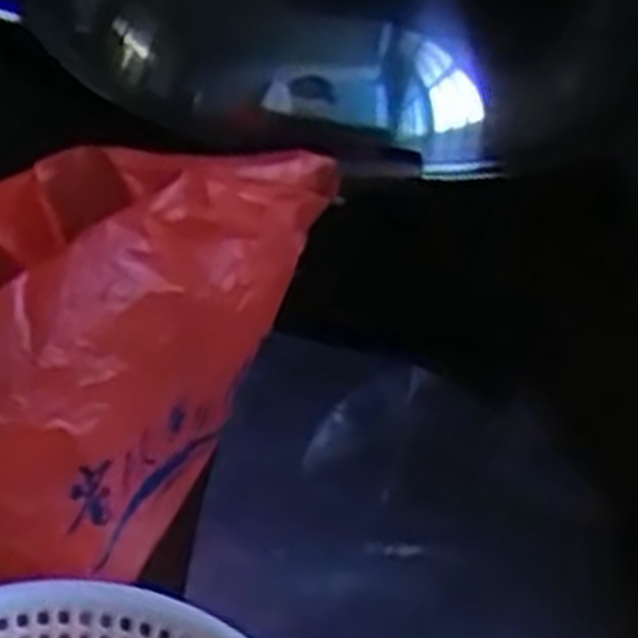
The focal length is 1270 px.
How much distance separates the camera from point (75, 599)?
57.2 cm

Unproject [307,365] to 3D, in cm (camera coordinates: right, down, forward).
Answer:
(-0.8, 3.0, 83.6)

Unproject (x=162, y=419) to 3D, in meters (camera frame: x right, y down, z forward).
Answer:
(-0.080, 0.051, 0.640)

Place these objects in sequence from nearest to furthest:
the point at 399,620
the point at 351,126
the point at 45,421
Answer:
the point at 45,421
the point at 399,620
the point at 351,126

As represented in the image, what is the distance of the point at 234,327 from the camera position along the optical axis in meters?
0.644

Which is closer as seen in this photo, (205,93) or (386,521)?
(386,521)

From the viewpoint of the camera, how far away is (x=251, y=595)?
68.4 cm

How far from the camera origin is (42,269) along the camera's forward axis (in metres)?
0.582

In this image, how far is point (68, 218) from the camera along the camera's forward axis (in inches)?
24.73

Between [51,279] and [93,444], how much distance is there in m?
0.082

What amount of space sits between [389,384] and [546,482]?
0.386 ft

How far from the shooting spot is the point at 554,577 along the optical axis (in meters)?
0.731

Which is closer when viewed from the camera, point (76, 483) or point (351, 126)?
point (76, 483)

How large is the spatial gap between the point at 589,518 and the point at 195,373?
0.274 metres

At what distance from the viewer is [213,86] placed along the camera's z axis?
2.715 feet

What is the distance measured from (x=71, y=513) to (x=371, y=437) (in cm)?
26.6

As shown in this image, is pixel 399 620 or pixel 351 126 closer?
pixel 399 620

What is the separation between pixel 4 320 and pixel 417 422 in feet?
1.130

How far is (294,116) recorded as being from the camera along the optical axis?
79.8cm

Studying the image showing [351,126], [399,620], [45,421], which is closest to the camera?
[45,421]

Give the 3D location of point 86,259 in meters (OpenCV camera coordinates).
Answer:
(-0.105, -0.027, 0.571)

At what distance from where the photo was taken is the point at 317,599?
689mm

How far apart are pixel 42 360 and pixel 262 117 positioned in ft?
0.926
